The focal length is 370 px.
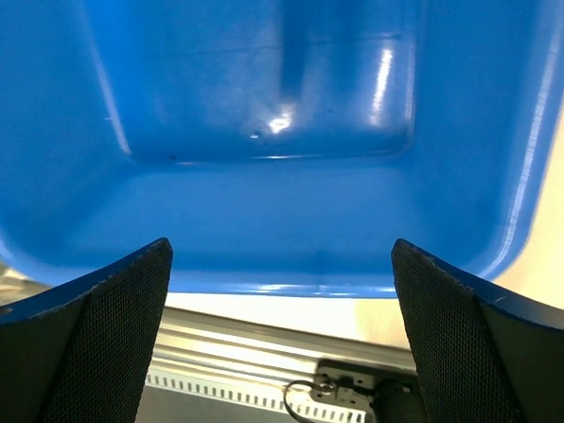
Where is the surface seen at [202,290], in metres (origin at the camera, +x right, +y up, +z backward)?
(-0.050, -0.050, -0.233)

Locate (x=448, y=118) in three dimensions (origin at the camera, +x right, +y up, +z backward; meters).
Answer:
(0.103, 0.058, -0.230)

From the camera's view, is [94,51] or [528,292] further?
[528,292]

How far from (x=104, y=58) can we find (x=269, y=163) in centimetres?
15.6

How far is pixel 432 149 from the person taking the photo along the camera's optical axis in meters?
0.255

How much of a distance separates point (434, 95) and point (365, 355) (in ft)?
0.960

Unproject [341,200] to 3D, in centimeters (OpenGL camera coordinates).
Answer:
(4.3, 0.8, -27.3)

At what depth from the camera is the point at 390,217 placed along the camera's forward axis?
0.823 feet

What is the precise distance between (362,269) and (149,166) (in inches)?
8.52

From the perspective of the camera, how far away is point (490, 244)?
7.50 inches

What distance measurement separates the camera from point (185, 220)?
0.276m

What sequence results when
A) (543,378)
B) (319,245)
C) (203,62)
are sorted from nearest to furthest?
(543,378) < (319,245) < (203,62)

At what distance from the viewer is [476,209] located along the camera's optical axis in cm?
20.2

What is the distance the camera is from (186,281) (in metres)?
0.234

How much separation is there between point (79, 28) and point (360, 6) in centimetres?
20.8

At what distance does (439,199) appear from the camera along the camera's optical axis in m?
0.236

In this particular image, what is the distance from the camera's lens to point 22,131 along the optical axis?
235 mm

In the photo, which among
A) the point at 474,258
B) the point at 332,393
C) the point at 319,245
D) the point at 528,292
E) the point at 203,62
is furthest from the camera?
the point at 332,393

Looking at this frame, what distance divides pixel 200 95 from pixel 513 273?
319 millimetres

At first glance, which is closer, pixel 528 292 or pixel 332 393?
pixel 528 292

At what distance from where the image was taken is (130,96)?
0.307 m

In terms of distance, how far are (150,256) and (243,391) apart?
0.411 m

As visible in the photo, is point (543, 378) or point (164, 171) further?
point (164, 171)
